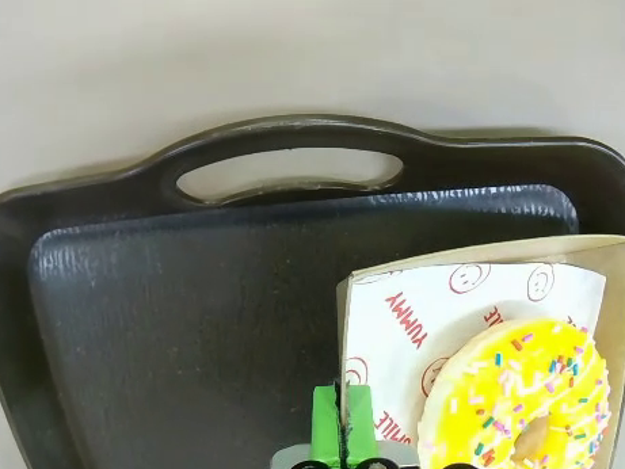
**Question:** Let me know the depth of the spot at pixel (475, 420).
**Answer:** 152 mm

**Question:** Estimate the real-world distance between the paper-lined cardboard box near (468, 286) and the spot at pixel (475, 420).
**Answer:** 47 mm

**Question:** the depth at the paper-lined cardboard box near (468, 286)?
**Answer:** 158 mm

**Question:** Which has more distance from the camera: the spot at pixel (178, 403) or the yellow-glazed donut near (523, 399)?
**Answer:** The spot at pixel (178, 403)

**Question:** If you stretched a string from the spot at pixel (613, 316) straight to the yellow-glazed donut near (523, 399), how long would it be?
**Answer:** 57 mm

**Question:** What is the depth value of the spot at pixel (361, 222)?
**Answer:** 196 mm

